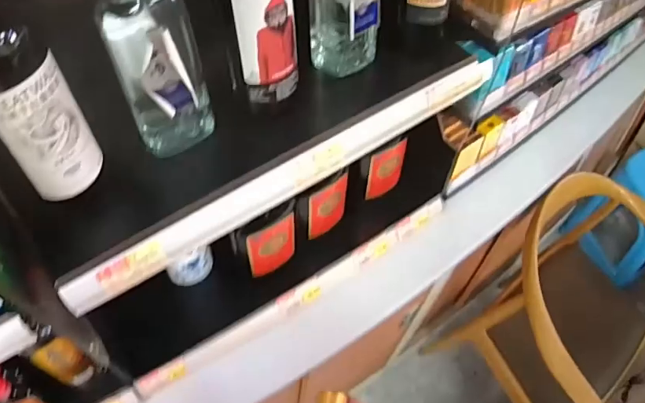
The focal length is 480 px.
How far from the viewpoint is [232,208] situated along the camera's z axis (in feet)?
1.440

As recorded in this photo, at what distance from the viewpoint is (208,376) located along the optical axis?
643 millimetres

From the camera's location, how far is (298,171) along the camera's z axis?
469mm

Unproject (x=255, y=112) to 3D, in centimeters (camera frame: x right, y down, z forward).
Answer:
(-6.8, -9.4, 50.2)

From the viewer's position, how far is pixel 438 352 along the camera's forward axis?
4.686 feet

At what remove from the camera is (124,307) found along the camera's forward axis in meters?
0.665

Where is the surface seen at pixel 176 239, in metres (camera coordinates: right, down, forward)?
(-0.130, 0.034, 0.416)

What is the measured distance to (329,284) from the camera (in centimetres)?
72.3

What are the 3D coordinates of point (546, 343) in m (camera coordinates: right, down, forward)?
(0.447, 0.249, 0.829)

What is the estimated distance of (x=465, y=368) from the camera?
1.370 meters

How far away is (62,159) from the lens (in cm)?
37.0

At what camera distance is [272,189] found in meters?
0.455
